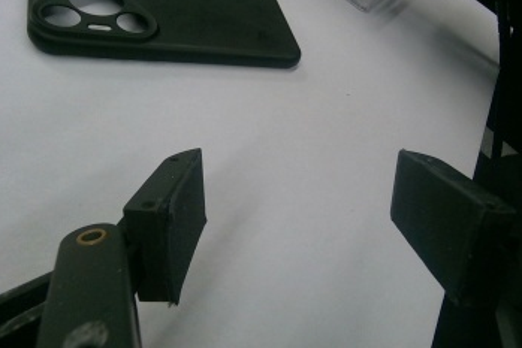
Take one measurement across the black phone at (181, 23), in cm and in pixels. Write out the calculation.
Real span ≈ 16.3 cm
Endpoints: (27, 15), (291, 30)
Apparent span = √((291 - 27)² + (30 - 15)²) = 264 px
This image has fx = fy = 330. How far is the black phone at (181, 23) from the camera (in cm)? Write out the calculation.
Distance = focal length · real span / apparent span = 330 · 16.3 / 264 = 20.4 cm
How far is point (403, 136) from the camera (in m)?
0.245
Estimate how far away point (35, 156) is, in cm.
14.3
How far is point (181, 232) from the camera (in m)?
0.082
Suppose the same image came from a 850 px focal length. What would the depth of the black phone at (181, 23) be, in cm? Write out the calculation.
Distance = focal length · real span / apparent span = 850 · 16.3 / 264 = 52.5 cm
